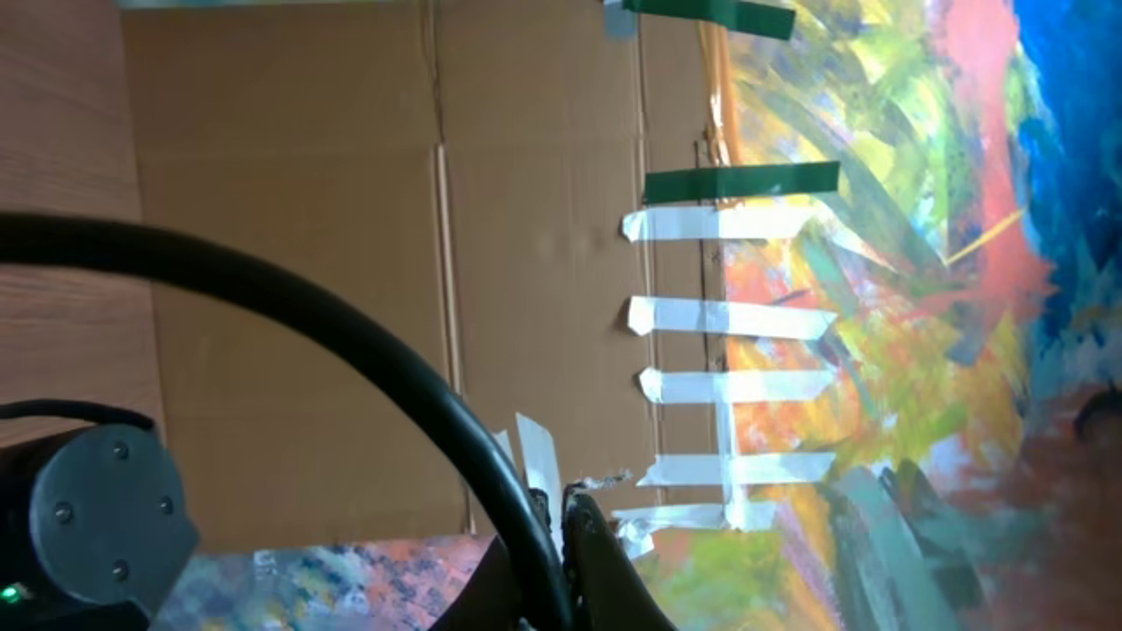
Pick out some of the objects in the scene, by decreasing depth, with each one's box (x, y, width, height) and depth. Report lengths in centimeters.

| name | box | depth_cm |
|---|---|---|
| colorful painted sheet | [636, 0, 486, 631] | 94.3 |
| green tape strip | [645, 161, 195, 42] | 90.7 |
| brown cardboard sheet | [124, 0, 591, 550] | 85.7 |

